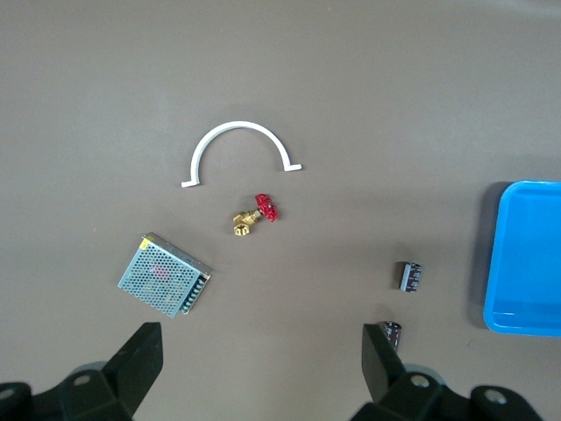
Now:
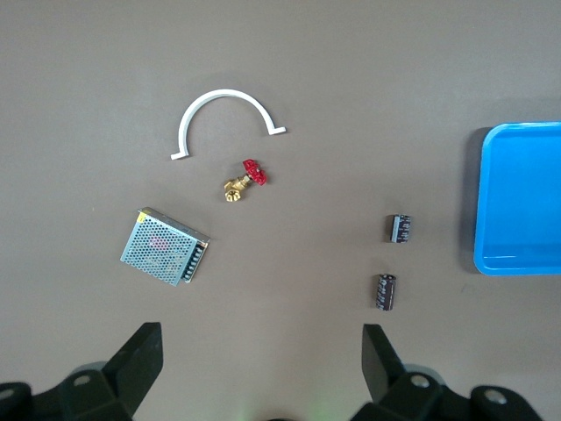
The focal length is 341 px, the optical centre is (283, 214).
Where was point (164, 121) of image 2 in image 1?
[178, 147]
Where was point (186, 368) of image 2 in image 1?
[174, 404]
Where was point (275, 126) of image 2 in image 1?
[291, 163]
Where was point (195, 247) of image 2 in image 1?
[197, 279]
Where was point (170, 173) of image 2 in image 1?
[178, 200]
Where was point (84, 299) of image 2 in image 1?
[74, 322]
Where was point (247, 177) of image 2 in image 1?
[258, 212]
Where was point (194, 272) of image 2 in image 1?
[193, 304]
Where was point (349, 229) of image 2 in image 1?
[357, 273]
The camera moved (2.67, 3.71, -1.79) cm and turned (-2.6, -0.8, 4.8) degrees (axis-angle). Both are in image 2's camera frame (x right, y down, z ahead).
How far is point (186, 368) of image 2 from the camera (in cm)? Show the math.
Same point in image 1: (174, 404)
Lens distortion: small
With the camera's turn undone = (174, 404) rotated by (2.6, 0.8, -4.8) degrees = (197, 391)
Shift in y = 391 - 368 = 23 px
Pixels from centre = 391 - 214 = 177 px
Depth = (focal length * move down - pixels from centre * move ahead) / shift = (341 * 3.71 - 177 * (-1.79)) / 23 = (1265.11 - (-316.83)) / 23 = 1581.94 / 23 = 68.8 cm
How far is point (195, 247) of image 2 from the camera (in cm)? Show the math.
Same point in image 1: (197, 279)
Lens distortion: small
With the camera's turn undone = (197, 279) rotated by (2.6, 0.8, -4.8) degrees = (208, 270)
Shift in y = 270 - 247 = 23 px
Pixels from centre = 270 - 214 = 56 px
Depth = (focal length * move down - pixels from centre * move ahead) / shift = (341 * 3.71 - 56 * (-1.79)) / 23 = (1265.11 - (-100.24)) / 23 = 1365.35 / 23 = 59.4 cm
